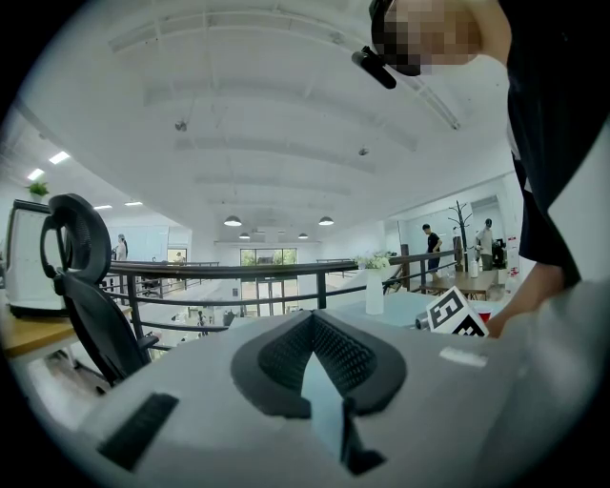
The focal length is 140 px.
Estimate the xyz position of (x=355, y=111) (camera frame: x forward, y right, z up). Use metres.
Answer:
(2.029, 0.842, 2.410)

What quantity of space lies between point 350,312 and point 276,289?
23.491 feet

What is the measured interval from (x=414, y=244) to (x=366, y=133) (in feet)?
12.999

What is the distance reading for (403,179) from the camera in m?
3.153

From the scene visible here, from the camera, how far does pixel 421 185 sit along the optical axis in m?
2.719

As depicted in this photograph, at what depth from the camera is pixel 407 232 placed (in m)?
4.772

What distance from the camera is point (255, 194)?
4827 millimetres

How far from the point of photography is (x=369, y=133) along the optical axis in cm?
259.7

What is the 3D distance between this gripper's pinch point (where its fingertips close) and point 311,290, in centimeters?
704.8

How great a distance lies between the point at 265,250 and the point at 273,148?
4233mm

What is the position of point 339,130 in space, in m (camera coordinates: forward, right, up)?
(2.570, 0.633, 2.386)

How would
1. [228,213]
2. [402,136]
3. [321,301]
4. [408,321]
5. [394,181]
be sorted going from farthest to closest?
[228,213] → [394,181] → [402,136] → [321,301] → [408,321]

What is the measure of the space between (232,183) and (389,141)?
14.904 feet

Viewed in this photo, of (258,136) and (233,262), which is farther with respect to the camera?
(233,262)

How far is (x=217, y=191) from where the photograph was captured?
429.6 centimetres

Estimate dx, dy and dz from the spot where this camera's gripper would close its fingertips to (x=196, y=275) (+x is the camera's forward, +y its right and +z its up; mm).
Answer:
(654, -715, -153)

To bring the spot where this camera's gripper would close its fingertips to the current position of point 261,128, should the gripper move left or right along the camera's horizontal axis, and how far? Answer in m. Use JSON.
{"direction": "left", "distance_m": 0.988}

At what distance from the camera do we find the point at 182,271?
2.383ft

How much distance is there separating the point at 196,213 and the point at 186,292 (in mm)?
2771

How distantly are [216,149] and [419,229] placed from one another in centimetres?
641.0

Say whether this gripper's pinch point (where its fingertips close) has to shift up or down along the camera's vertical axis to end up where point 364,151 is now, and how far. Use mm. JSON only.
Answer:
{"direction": "up", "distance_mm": 1687}

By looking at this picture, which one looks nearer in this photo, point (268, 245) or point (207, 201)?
point (207, 201)

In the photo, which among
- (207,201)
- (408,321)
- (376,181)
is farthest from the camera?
(207,201)

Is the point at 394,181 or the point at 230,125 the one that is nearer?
the point at 230,125

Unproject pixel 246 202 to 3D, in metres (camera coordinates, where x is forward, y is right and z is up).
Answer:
(5.149, -2.407, 1.545)

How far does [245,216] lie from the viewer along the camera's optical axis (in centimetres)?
594.3

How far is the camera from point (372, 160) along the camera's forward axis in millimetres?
3511
